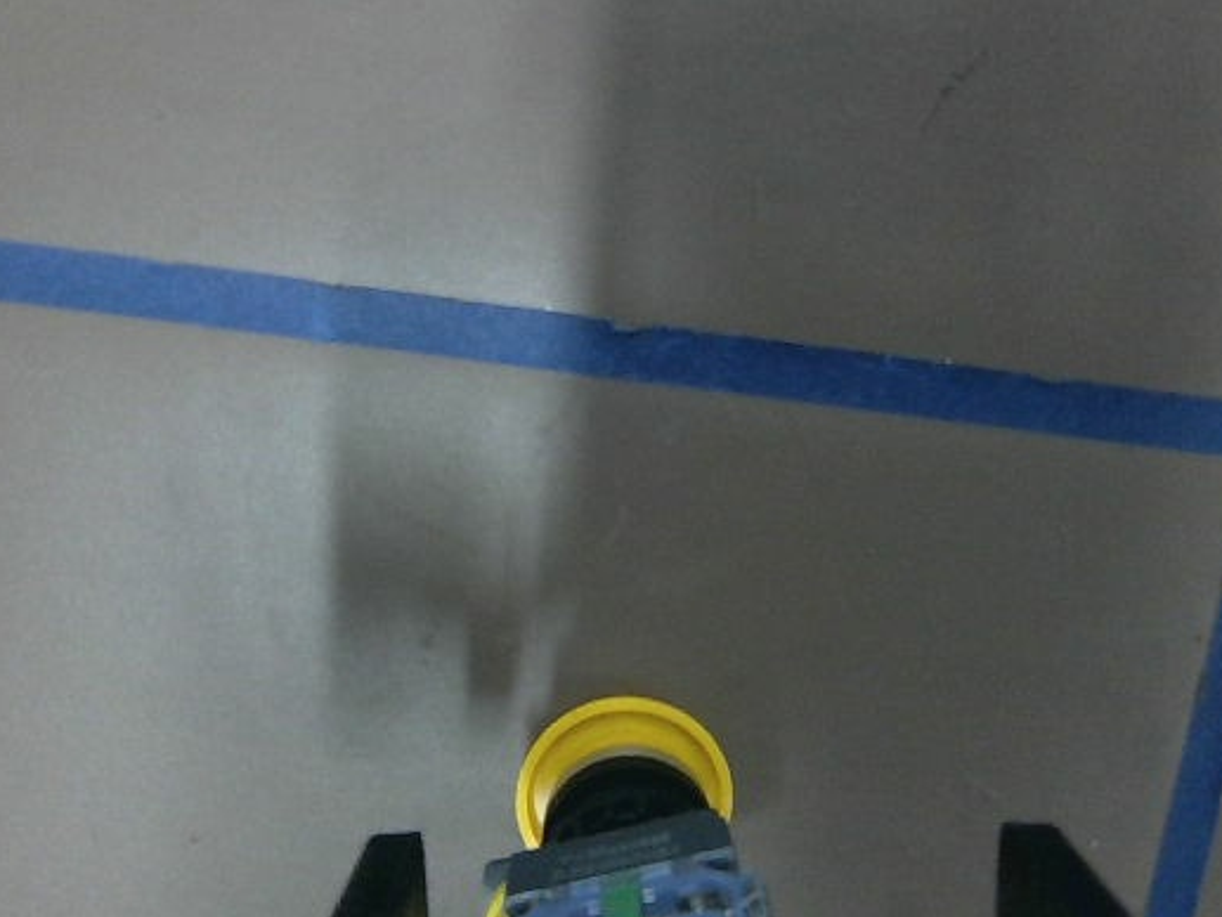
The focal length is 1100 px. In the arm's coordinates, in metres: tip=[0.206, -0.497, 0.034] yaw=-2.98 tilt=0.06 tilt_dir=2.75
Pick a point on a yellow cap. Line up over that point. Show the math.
Yellow cap: at (611, 726)
Going straight down, the gripper lands at: (706, 865)
Gap right in the image ≈ -0.013 m
Gap up in the image ≈ 0.008 m
Image right, in the arm's axes = (cos(yaw), sin(yaw)) = (cos(-2.98), sin(-2.98)) = (-0.987, -0.161)
Image up, in the arm's axes = (-sin(yaw), cos(yaw)) = (0.161, -0.987)
Move = gap right · image right + gap up · image up = -0.013 · (-0.987, -0.161) + 0.008 · (0.161, -0.987) = (0.014, -0.006) m
Target = tip + move = (0.206, -0.497) + (0.014, -0.006) = (0.220, -0.503) m
Distance to move = √(0.014² + (-0.006)²) = 0.015 m
Already lined up (within 0.02 m)? 0.015 < 0.02, so yes
